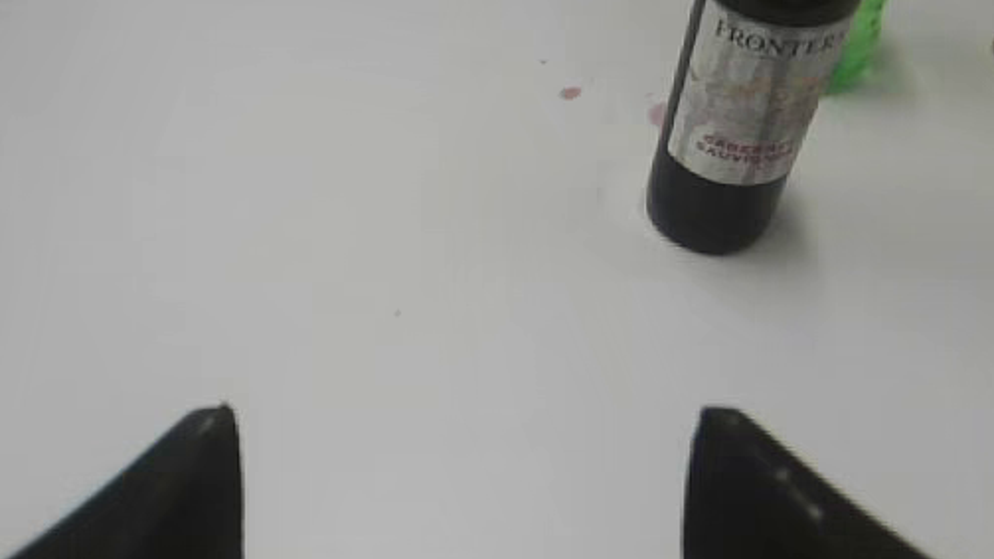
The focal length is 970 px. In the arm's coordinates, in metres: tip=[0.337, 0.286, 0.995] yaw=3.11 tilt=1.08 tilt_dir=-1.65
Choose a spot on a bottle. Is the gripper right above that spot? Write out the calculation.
Bottle: at (755, 74)
Spot straight below the gripper: below the image
Offset right in the image ≈ 0.126 m
Offset up in the image ≈ 0.234 m
Image right, in the arm's axes = (cos(yaw), sin(yaw)) = (cos(3.11), sin(3.11)) = (-1.000, 0.032)
Image up, in the arm's axes = (-sin(yaw), cos(yaw)) = (-0.032, -1.000)
Move = offset right · image right + offset up · image up = 0.126 · (-1.000, 0.032) + 0.234 · (-0.032, -1.000) = (-0.133, -0.230) m
Target = tip + move = (0.337, 0.286) + (-0.133, -0.230) = (0.204, 0.056) m
Length of the move = √((-0.133)² + (-0.230)²) = 0.266 m
Lined up (within 0.02 m)? 0.266 ≥ 0.02, so no
